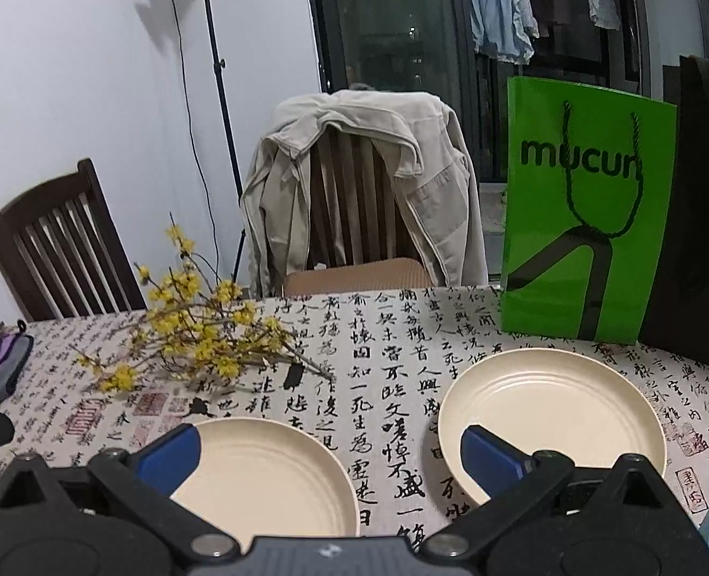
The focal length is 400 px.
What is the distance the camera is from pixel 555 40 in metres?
2.760

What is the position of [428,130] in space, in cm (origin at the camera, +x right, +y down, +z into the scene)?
(19.7, -42.0, 99.2)

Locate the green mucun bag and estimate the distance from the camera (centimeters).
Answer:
[584,209], 34.8 centimeters

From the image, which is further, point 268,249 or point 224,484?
point 268,249

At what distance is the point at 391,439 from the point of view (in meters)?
0.322

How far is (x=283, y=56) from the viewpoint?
1.486 metres

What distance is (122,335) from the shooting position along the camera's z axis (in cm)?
50.7

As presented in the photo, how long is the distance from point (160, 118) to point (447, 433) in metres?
1.605

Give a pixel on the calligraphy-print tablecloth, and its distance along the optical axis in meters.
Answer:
(374, 354), 0.428 meters

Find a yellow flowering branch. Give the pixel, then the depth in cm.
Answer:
(202,333), 40.6 cm

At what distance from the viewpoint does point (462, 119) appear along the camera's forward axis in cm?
177.0

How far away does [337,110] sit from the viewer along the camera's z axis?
1008 millimetres

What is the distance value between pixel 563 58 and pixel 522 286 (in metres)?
3.683

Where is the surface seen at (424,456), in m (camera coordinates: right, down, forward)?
(0.059, 0.135, 0.302)

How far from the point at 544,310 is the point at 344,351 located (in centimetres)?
23.2

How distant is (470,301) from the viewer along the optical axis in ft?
1.665

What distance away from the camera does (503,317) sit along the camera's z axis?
0.436m

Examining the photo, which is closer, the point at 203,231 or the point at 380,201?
the point at 380,201

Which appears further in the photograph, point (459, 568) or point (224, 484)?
point (224, 484)

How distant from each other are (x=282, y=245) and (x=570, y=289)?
87.7 cm
